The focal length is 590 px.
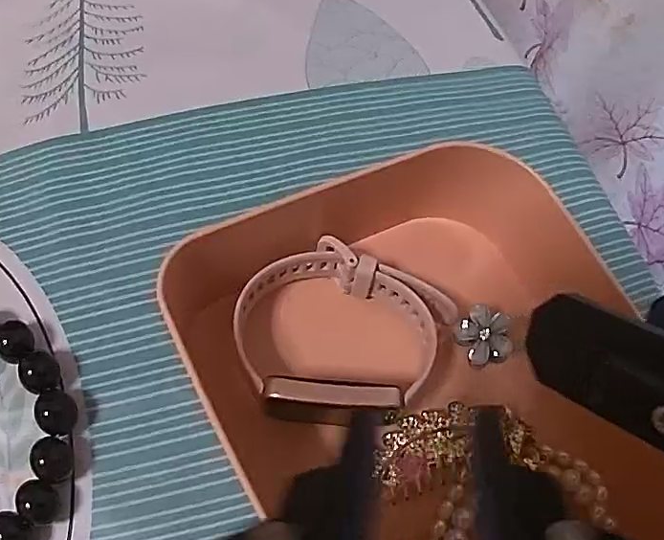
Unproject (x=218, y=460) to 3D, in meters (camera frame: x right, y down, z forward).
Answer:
(-0.039, 0.062, 0.184)

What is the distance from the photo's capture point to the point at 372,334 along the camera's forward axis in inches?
8.09

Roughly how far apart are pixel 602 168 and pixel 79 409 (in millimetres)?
462

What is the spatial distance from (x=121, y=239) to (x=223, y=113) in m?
0.072

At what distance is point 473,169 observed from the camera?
201 millimetres

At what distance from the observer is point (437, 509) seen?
0.579 ft

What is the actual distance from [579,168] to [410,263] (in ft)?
0.332

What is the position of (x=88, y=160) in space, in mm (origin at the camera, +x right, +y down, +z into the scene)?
(-104, -45, 230)

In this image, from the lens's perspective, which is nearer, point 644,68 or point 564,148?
point 564,148

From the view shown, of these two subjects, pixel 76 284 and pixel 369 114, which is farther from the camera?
pixel 369 114

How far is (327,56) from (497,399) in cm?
17.5

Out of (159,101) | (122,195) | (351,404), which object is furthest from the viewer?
(159,101)

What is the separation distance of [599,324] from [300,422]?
11.2cm

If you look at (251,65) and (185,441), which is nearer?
(185,441)

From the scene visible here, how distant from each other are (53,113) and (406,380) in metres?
0.191

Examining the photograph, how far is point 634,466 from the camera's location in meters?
0.180

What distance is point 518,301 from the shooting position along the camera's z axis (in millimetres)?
217

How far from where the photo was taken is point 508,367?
204mm

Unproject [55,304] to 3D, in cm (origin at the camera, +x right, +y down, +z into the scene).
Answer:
(-10.4, 1.3, 20.2)

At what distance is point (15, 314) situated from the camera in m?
0.198

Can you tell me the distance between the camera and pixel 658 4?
32.2 centimetres

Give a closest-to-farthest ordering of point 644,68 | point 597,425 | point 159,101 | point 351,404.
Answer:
1. point 351,404
2. point 597,425
3. point 159,101
4. point 644,68

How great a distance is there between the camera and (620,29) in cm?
34.9
